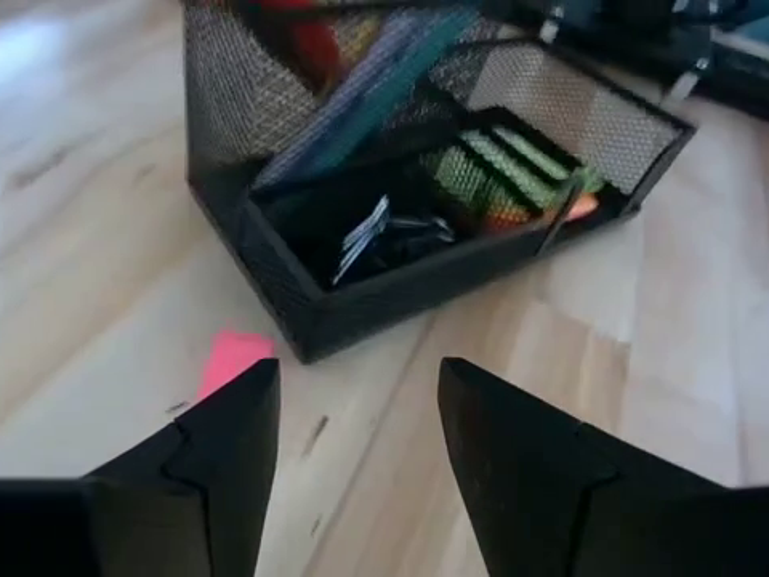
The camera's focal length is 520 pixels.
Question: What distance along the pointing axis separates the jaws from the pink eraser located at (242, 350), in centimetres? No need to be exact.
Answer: 7 centimetres

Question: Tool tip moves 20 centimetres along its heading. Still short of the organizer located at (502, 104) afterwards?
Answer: Yes

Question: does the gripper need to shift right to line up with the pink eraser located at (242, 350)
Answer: No

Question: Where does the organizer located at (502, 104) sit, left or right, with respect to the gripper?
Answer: Right

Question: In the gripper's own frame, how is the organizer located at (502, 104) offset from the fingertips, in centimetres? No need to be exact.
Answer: Right by 10 centimetres, up by 6 centimetres, forward by 25 centimetres

